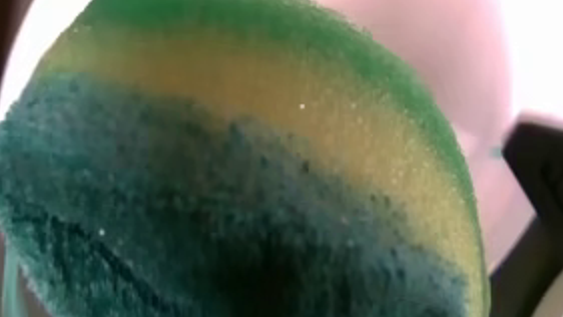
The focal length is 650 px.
Where in the image do you see a green-and-yellow sponge, and how far from the camera (in mm)? Answer: [245, 181], 68 mm
what depth is point [91, 105] at
Reply in plain English. Answer: Somewhere near 69 mm.
what is distance of point [465, 253] to the camera
Reply in plain English. Answer: The camera is 79 mm from point [465, 253].
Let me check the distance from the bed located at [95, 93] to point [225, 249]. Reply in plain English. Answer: No bed in view, so I can't say.
